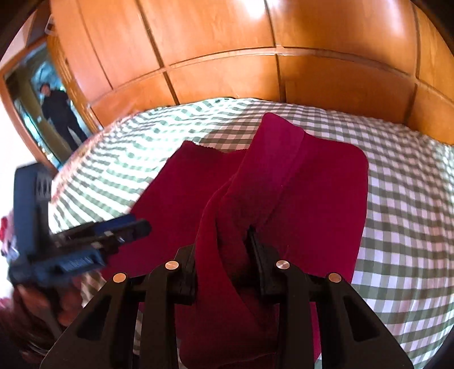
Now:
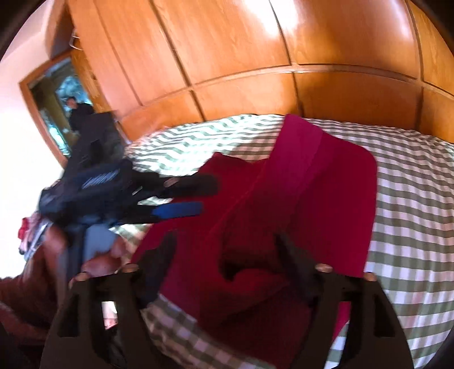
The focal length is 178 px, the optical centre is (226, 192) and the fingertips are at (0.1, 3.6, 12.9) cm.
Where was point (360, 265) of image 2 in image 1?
[349, 273]
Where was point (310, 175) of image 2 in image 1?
[294, 172]
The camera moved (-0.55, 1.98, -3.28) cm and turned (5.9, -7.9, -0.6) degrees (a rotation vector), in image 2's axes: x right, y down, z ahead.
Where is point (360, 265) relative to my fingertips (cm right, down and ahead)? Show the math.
Same point in image 1: (349, 273)
Lens distortion: too large to triangulate
Depth by eye ≈ 13.1 cm
Right of the camera ≈ 13.7 cm
Down from the camera ≈ 7.4 cm
From the fingertips = (right, down, depth) - fingertips = (13.7, 7.4, 13.1) - (0.1, 3.6, 12.9) = (13.6, 3.8, 0.2) cm
Between the fingers? no
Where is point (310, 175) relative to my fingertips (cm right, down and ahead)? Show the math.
Same point in image 1: (294, 172)
Lens distortion: small
Without the rotation = (294, 172) rotated by (-5.9, 7.9, 0.6) degrees = (323, 191)
Disparity in y = 191 - 175 = 16 px
Pixels from centre = 191 - 192 = -1 px
Depth = (focal length · move down - pixels from centre · move ahead) / disparity = (178 · 1.98 - (-1) · (-3.28)) / 16 = (352.44 - 3.28) / 16 = 349.16 / 16 = 21.8 cm
Right of the camera ≈ 11.3 cm
Down from the camera ≈ -2.2 cm
From the fingertips = (right, down, depth) - fingertips = (11.3, -2.2, 21.8) - (0.1, 3.6, 12.9) = (11.2, -5.8, 8.9) cm
Between the fingers? no
